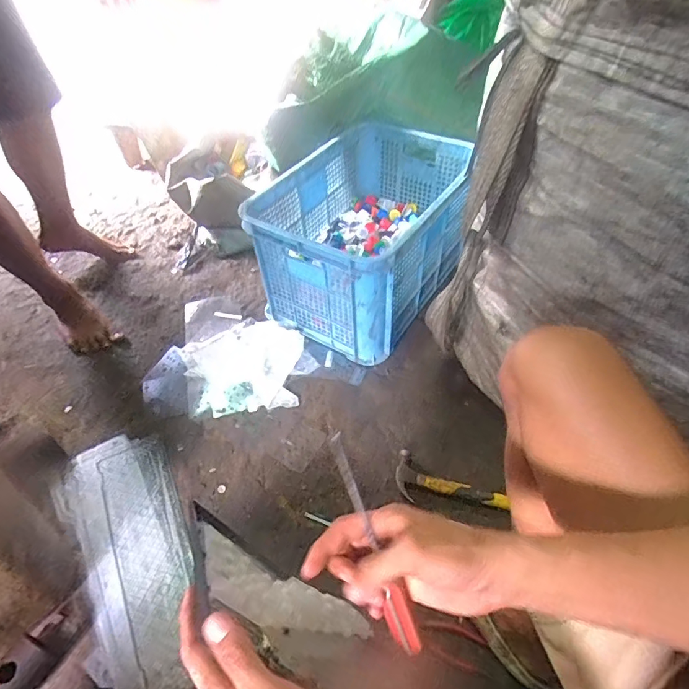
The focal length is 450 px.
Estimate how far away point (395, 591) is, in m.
0.35
